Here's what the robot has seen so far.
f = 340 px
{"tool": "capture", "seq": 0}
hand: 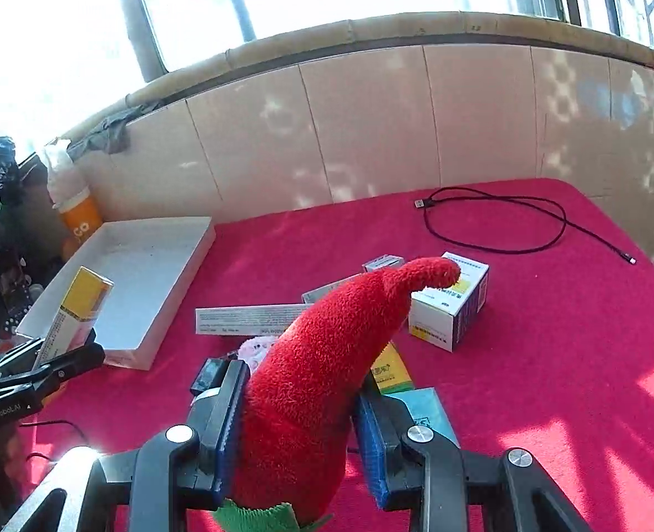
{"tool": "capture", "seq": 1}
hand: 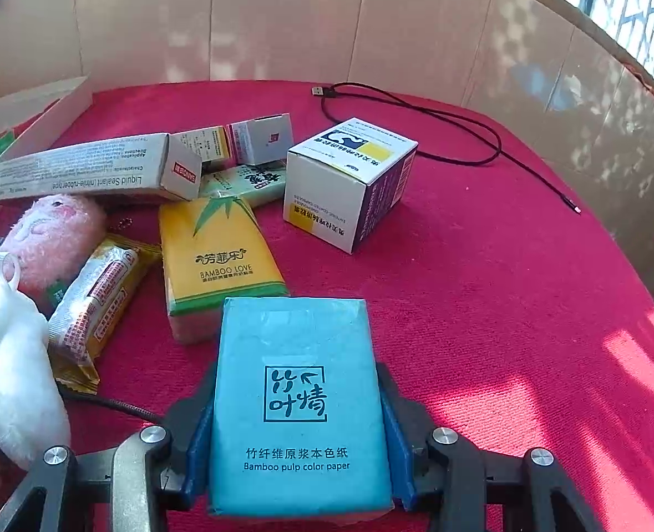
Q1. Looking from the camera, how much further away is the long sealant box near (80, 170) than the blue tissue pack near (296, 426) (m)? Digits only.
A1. 0.057

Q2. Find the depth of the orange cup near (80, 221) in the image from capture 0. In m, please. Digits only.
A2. 0.535

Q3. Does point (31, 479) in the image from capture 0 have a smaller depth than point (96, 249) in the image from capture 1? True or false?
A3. False.

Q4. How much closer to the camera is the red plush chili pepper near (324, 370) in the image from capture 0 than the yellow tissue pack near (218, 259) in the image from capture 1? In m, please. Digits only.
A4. 0.048

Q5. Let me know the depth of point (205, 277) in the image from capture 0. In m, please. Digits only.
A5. 0.497

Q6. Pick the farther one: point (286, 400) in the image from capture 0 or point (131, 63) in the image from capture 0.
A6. point (131, 63) in the image from capture 0

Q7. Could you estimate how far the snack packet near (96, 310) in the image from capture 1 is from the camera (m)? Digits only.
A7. 0.124

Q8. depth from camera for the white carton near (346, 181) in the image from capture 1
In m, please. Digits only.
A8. 0.172

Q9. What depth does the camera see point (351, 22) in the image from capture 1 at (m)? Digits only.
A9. 0.385

